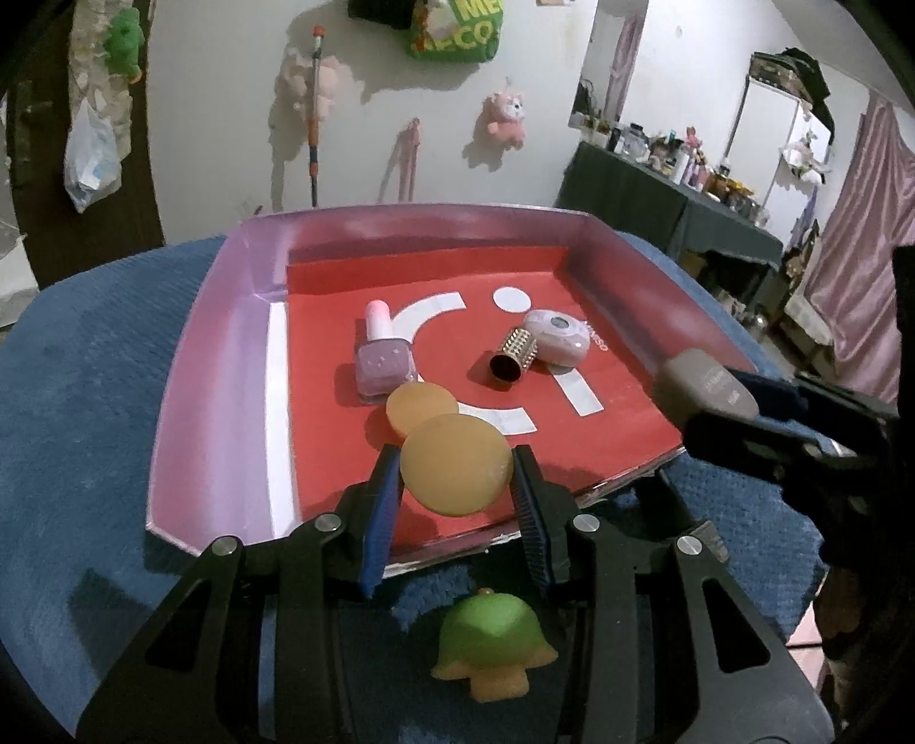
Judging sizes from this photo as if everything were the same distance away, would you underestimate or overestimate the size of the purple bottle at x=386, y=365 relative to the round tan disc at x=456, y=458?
underestimate
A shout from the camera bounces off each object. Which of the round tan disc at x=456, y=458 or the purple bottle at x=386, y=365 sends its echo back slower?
the purple bottle
